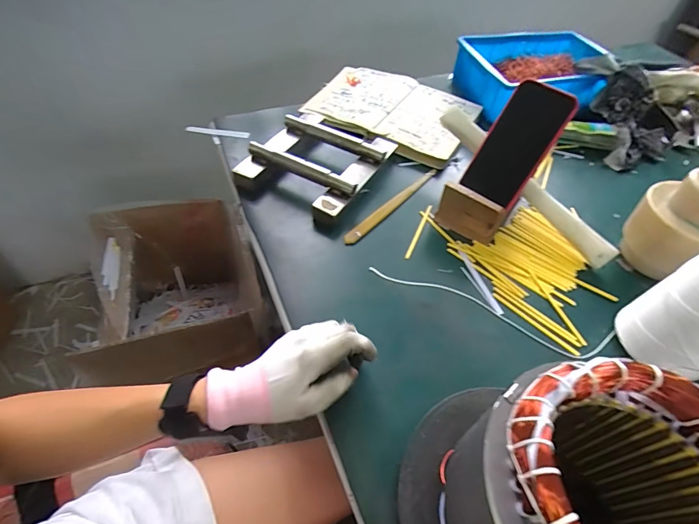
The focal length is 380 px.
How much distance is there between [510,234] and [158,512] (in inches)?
21.78

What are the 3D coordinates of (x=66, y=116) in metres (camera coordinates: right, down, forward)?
(-0.682, -0.350, 0.907)

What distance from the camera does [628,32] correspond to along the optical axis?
148.6 cm

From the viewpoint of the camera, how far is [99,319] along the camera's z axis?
1.126 meters

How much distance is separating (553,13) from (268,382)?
5.856 feet

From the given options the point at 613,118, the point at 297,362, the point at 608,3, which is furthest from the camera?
the point at 608,3

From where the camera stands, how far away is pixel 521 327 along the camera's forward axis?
42.8 cm

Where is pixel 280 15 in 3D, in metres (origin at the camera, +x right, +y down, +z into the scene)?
(-0.127, -0.452, 0.691)

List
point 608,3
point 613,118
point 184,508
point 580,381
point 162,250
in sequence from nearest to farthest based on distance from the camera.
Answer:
point 580,381
point 184,508
point 613,118
point 162,250
point 608,3

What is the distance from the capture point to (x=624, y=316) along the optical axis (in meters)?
0.427

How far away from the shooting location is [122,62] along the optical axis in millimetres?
714

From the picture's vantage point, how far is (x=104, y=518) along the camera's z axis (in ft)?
1.366

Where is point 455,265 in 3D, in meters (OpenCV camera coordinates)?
(0.138, 0.004, 0.489)

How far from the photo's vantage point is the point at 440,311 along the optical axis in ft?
1.441

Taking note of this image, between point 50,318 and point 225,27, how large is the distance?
0.989 metres

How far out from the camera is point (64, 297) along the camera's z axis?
45.58 inches

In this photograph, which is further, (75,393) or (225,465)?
(225,465)

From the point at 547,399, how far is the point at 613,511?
0.529 ft

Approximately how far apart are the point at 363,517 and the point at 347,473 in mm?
35

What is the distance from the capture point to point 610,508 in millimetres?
288

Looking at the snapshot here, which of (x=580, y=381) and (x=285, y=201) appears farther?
(x=285, y=201)

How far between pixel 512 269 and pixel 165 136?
0.850 meters

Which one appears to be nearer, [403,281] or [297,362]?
[297,362]
